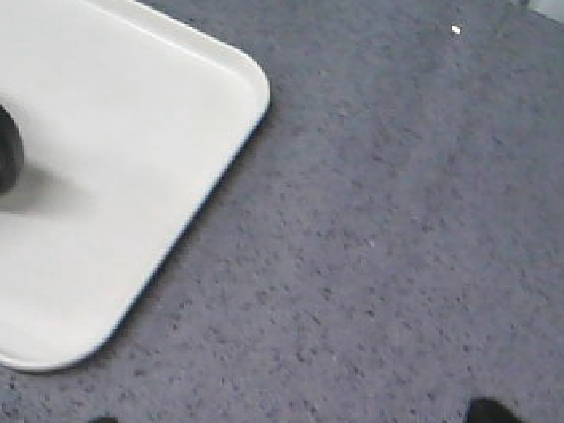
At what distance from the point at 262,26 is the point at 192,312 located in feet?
0.668

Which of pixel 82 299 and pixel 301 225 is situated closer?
pixel 82 299

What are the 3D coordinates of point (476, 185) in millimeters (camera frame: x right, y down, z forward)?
(110, -14, 441)

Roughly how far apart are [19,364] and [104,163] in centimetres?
12.2

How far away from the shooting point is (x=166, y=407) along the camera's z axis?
34.0cm

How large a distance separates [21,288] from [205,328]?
0.282 feet

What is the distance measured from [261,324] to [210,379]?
3.7 cm

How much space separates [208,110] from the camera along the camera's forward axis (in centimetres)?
44.0

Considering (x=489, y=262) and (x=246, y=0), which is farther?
(x=246, y=0)

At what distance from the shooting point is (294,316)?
14.78 inches

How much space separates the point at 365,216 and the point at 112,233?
131 millimetres

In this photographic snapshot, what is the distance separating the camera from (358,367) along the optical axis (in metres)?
0.364

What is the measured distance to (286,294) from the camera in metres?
0.382

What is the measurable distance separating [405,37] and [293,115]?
10.5cm

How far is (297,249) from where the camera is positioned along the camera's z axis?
398 mm

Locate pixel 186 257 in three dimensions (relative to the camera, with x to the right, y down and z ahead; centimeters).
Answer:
(-4.7, 2.3, 38.6)

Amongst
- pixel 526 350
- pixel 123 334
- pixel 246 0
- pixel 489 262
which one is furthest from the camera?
pixel 246 0

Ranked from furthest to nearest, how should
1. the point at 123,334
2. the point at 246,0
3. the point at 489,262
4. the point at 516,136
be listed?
the point at 246,0 > the point at 516,136 > the point at 489,262 > the point at 123,334

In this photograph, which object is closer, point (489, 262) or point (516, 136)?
point (489, 262)

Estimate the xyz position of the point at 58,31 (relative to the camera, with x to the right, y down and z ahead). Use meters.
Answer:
(-0.128, -0.103, 0.458)

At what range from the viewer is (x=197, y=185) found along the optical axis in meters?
0.410

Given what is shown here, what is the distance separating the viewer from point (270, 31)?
48.8cm

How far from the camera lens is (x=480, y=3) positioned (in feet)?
1.749
